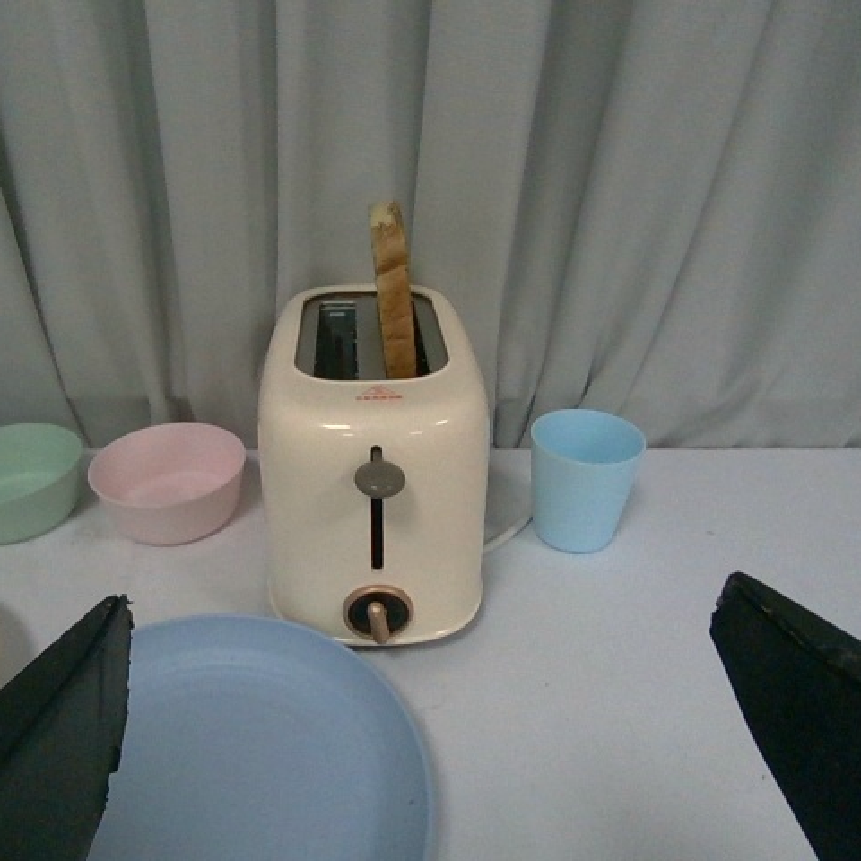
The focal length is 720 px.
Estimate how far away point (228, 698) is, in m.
0.40
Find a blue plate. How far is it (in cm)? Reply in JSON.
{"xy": [273, 748], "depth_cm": 37.3}
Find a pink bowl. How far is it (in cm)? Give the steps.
Pixel: (165, 479)
Edge pixels: (90, 484), (239, 484)
Apparent size = 239 - 90 = 149 px
Physical size ≈ 11.3 cm
Depth = focal length · physical size / apparent size = 720 · 11.3 / 149 = 54.6 cm
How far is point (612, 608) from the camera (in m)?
0.46
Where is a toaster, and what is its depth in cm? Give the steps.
Pixel: (373, 461)
Edge pixels: (260, 465), (487, 465)
Apparent size = 487 - 260 = 227 px
Physical size ≈ 12.2 cm
Depth = focal length · physical size / apparent size = 720 · 12.2 / 227 = 38.7 cm
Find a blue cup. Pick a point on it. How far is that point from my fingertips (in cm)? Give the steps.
Where the fingertips would meet: at (392, 599), depth ≈ 10.0 cm
Blue cup: at (580, 492), depth ≈ 47.5 cm
Forward = object depth - fingertip depth = 47.5 - 10.0 = 37.5 cm
Right of the fingertips ≈ 15.4 cm
Down from the fingertips ≈ 1.3 cm
Straight-line distance = √(forward² + right² + down²) = √(37.5² + 15.4² + 1.3²) = 40.6 cm
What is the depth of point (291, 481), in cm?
37.9
